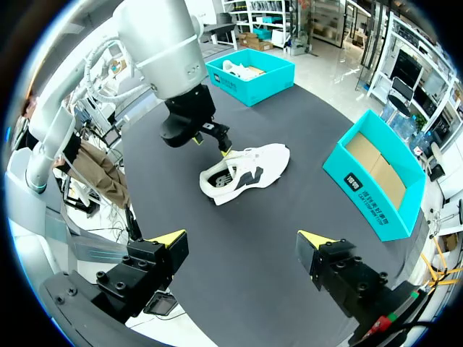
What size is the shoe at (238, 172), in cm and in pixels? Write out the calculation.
Physical span ≈ 28.3 cm
Edges: (200, 188), (289, 152)
Span in the image = √((289 − 200)² + (188 − 152)²) = 96 px
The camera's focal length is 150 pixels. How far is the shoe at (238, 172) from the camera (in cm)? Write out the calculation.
Depth = focal length × physical span ÷ span in the image = 150 × 28.3 ÷ 96 = 44.2 cm
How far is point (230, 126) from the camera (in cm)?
58.7
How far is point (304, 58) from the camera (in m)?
2.266
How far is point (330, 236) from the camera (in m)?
0.376
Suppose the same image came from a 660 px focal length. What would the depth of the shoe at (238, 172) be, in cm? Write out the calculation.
Depth = focal length × physical span ÷ span in the image = 660 × 28.3 ÷ 96 = 194.6 cm
